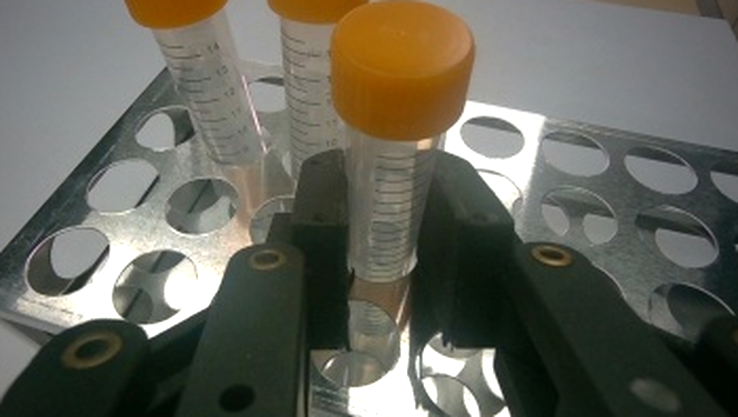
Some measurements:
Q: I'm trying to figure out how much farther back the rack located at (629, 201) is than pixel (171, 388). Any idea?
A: Roughly 5.9cm farther from the camera.
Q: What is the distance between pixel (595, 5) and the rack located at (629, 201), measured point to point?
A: The distance is about 27.0cm.
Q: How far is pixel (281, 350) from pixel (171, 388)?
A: Roughly 2.1cm.
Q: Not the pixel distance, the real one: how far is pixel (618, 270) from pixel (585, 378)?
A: Roughly 6.6cm in a straight line.
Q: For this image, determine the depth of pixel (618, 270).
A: Close to 10.9cm.
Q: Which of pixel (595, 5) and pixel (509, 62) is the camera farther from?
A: The more distant is pixel (595, 5).
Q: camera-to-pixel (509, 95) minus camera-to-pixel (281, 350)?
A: It's 20.7cm deeper.
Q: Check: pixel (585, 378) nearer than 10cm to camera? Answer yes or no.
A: yes
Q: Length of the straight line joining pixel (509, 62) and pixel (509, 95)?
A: About 3.4cm, straight-line.
